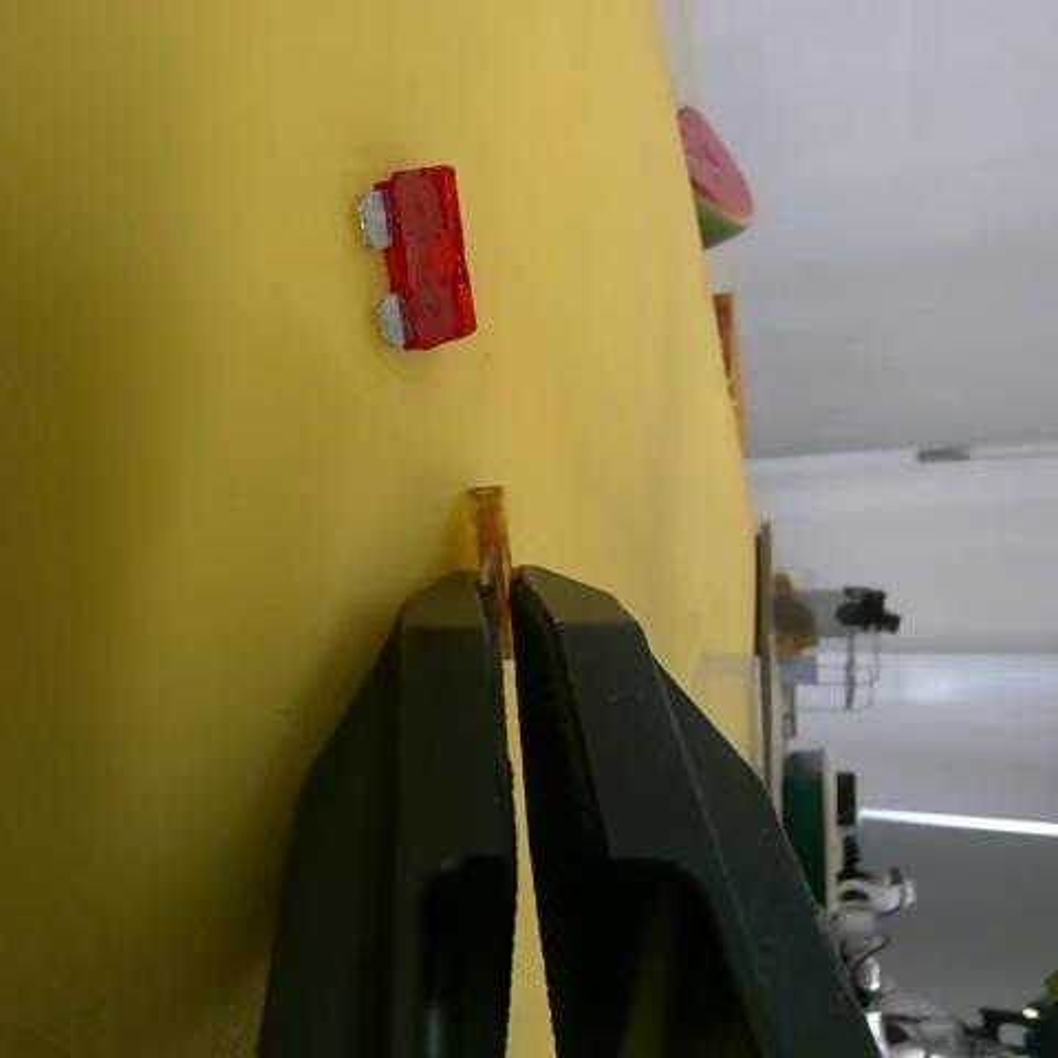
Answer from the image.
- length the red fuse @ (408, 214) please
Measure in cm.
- Somewhere around 1.8 cm.
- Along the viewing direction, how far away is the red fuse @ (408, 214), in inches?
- Around 3.5 in.
